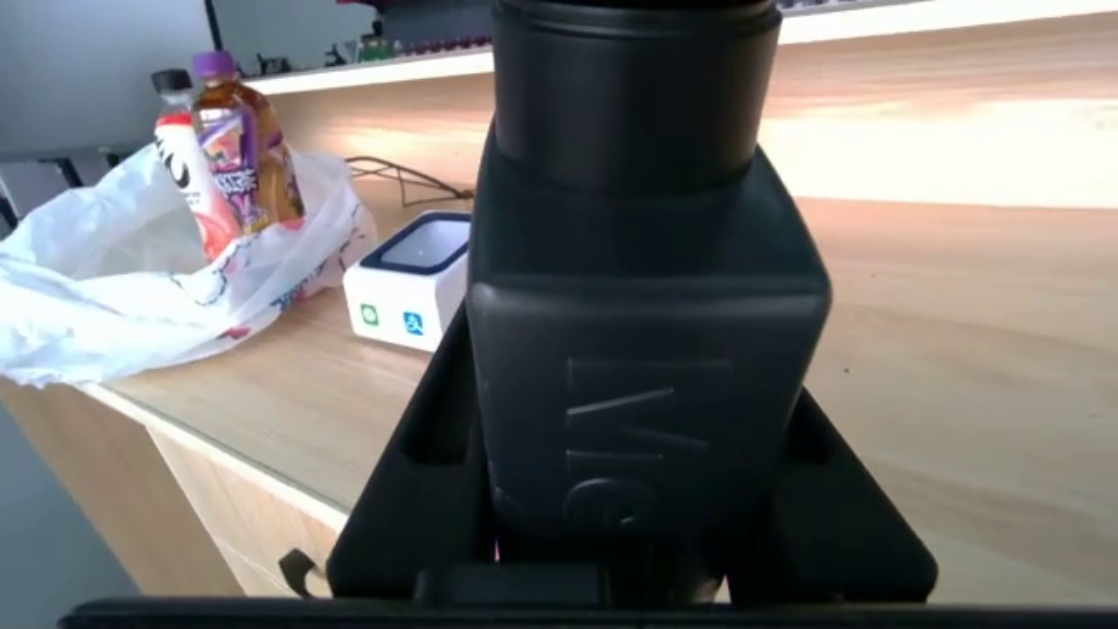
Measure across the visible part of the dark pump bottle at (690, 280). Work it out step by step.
Real size ≈ 3.5 cm
Endpoints: (470, 280), (828, 280)
Size in the image = 828 − 470 = 358 px
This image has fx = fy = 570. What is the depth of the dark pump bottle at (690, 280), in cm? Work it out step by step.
Distance from the camera = focal length × real size / size in the image = 570 × 3.5 / 358 = 5.6 cm
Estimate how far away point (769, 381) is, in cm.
5.8
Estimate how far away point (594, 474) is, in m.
0.068
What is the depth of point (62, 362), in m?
0.416
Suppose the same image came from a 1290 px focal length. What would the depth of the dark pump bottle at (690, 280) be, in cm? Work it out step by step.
Distance from the camera = focal length × real size / size in the image = 1290 × 3.5 / 358 = 12.6 cm
